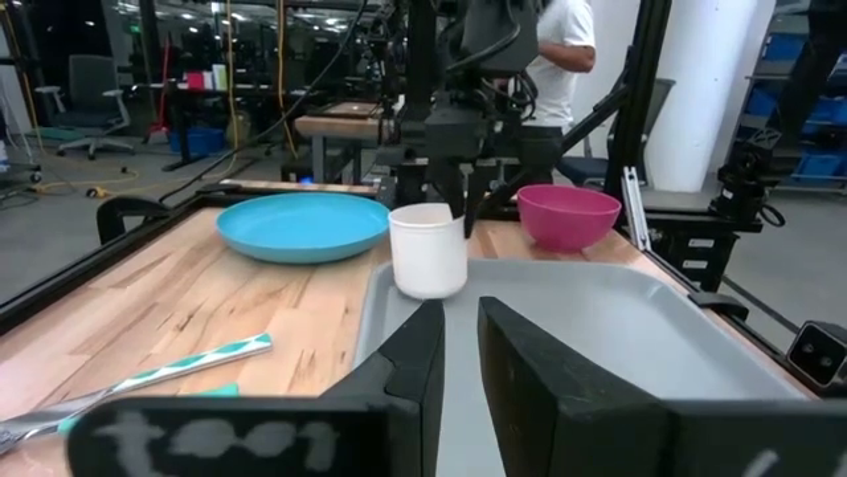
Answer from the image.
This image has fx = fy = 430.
Which way should the gripper drift, right or left, to steer clear of the patterned handle at pixel <254, 345>? Answer in JSON.
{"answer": "right"}
Which edge of the image, left or right, is the patterned handle at pixel <254, 345> closer to than the gripper is? Answer in JSON.
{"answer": "left"}
